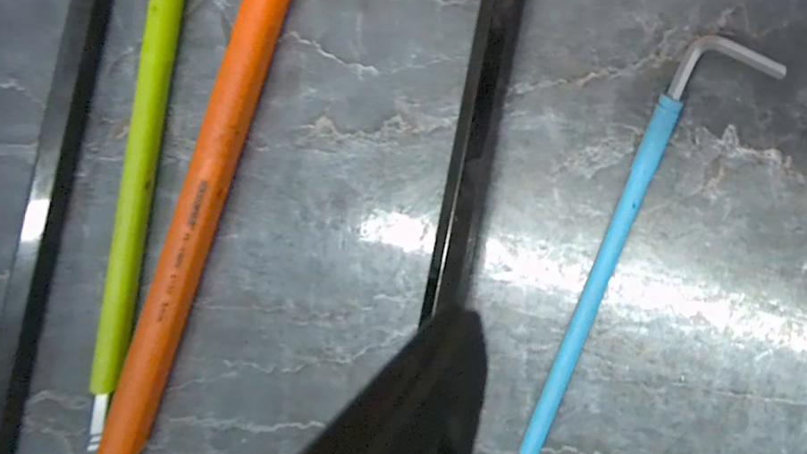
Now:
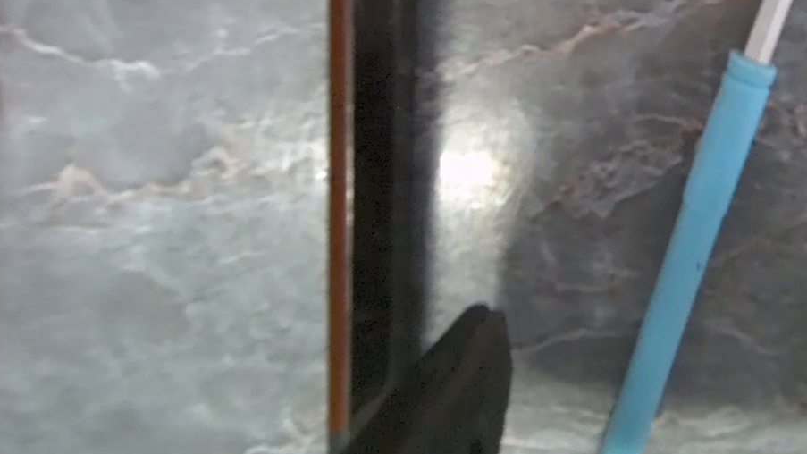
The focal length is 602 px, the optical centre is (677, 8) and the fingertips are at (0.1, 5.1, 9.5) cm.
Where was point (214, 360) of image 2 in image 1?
[369, 237]
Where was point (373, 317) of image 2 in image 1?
[461, 222]
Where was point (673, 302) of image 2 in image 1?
[619, 231]
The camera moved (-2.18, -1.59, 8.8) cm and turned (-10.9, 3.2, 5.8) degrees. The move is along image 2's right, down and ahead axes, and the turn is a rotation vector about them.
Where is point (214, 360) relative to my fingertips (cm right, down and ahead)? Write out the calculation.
In image 1: (369, 237)
Lens distortion: small
Corrected for the turn = (369, 237) rotated by (10.9, -3.2, -5.8) degrees = (363, 148)
Parallax in y = 148 − 360 = -212 px
Pixels from centre = 148 − 8 = 140 px
Depth = (focal length × move down − pixels from centre × move ahead) / parallax = (602 × (-1.59) − 140 × 8.8) / (-212) = (-957.18 − 1232) / (-212) = -2189.18 / (-212) = 10.3 cm
Right of the camera ≈ -7.9 cm
Down from the camera ≈ 5.6 cm
Offset = (right, down, depth) − fingertips = (-7.9, 5.6, 10.3) − (0.1, 5.1, 9.5) = (-8.0, 0.5, 0.8) cm
Between the fingers? no
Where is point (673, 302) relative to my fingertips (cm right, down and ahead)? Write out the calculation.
In image 1: (619, 231)
Lens distortion: small
Corrected for the turn = (619, 231) rotated by (10.9, -3.2, -5.8) degrees = (605, 115)
Parallax in y = 115 − 302 = -187 px
Pixels from centre = 115 − 8 = 107 px
Depth = (focal length × move down − pixels from centre × move ahead) / parallax = (602 × (-1.59) − 107 × 8.8) / (-187) = (-957.18 − 941.6) / (-187) = -1898.78 / (-187) = 10.2 cm
Right of the camera ≈ -0.1 cm
Down from the camera ≈ 4.7 cm
Offset = (right, down, depth) − fingertips = (-0.1, 4.7, 10.2) − (0.1, 5.1, 9.5) = (-0.2, -0.4, 0.7) cm
Between the fingers? maybe
